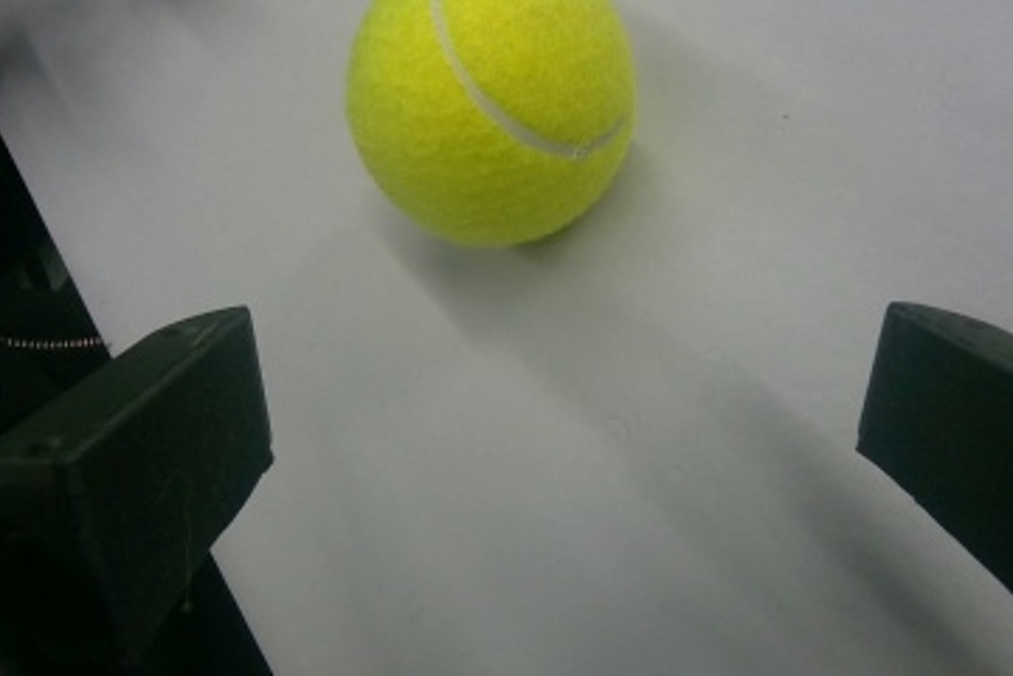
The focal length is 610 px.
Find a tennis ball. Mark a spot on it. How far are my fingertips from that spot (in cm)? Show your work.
Where the fingertips would meet: pixel (567, 384), depth ≈ 11.2 cm
Tennis ball: pixel (488, 80), depth ≈ 11.4 cm
Forward = object depth - fingertip depth = 11.4 - 11.2 = 0.2 cm
Right of the fingertips ≈ -1.5 cm
Down from the fingertips ≈ -5.7 cm
Distance = sqrt(forward^2 + right^2 + down^2) = sqrt(0.2^2 + (-1.5)^2 + (-5.7)^2) = 5.9 cm
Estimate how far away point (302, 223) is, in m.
0.20
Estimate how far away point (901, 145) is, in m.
0.14
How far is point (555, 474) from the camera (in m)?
0.14
